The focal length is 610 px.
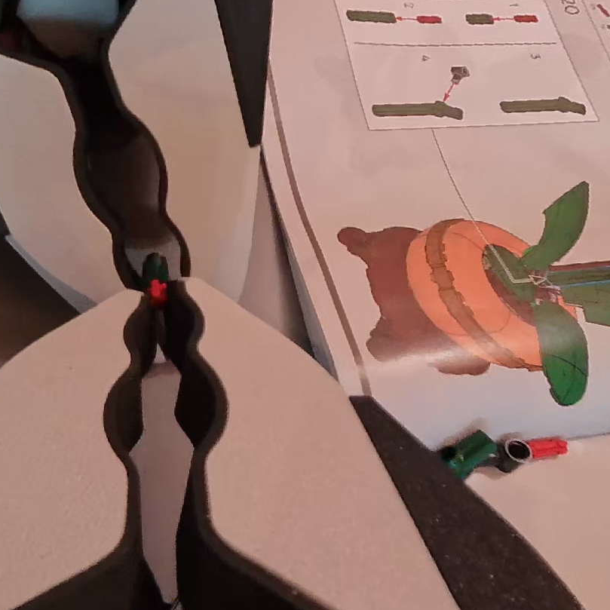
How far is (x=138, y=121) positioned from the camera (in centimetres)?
14.0

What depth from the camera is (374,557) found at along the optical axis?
0.072 metres

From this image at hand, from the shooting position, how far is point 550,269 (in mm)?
229

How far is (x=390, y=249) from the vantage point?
0.214 metres

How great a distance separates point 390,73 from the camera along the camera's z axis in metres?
0.251

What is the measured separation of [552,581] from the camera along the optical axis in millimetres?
74

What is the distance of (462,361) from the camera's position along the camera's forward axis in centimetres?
19.5

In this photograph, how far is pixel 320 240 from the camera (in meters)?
0.208

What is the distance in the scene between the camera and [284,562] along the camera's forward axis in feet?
0.226
